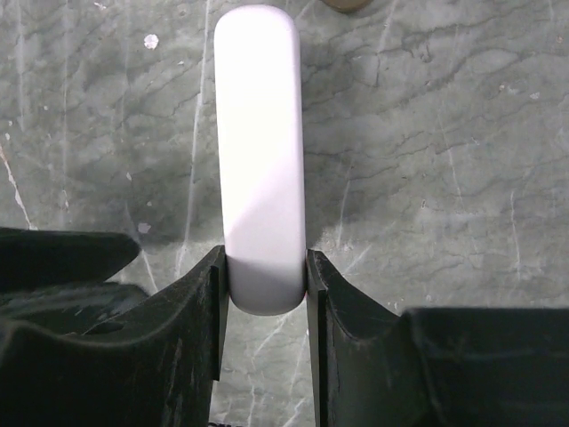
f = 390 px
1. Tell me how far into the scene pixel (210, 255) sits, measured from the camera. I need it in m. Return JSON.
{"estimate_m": 0.139}
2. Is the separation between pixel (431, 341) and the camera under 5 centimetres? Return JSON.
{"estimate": true}
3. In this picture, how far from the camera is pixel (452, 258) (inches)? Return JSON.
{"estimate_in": 6.6}
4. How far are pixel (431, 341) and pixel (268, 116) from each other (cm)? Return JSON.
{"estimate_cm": 10.0}
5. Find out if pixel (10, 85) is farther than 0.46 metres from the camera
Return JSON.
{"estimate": false}
